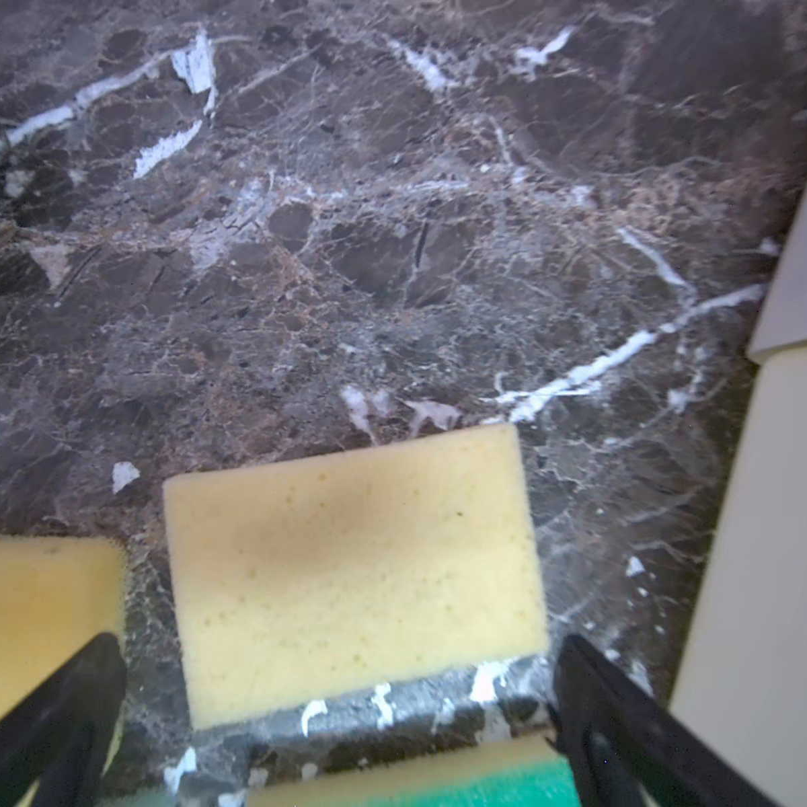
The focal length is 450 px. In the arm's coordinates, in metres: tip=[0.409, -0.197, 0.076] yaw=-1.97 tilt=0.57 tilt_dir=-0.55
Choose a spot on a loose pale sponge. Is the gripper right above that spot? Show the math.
Loose pale sponge: at (355, 559)
Going straight down, the gripper lands at: (323, 591)
Gap right in the picture: about 0.010 m
Gap up in the picture: about 0.009 m
Picture right, in the arm's axes = (cos(yaw), sin(yaw)) = (cos(-1.97), sin(-1.97)) = (-0.389, -0.921)
Picture up, in the arm's axes = (-sin(yaw), cos(yaw)) = (0.921, -0.389)
Move = gap right * picture right + gap up * picture up = 0.010 * (-0.389, -0.921) + 0.009 * (0.921, -0.389) = (0.004, -0.013) m
Target = tip + move = (0.409, -0.197) + (0.004, -0.013) = (0.413, -0.210) m
Distance to move = sqrt(0.004^2 + (-0.013)^2) = 0.014 m
Lined up (within 0.02 m)? 0.014 < 0.02, so yes
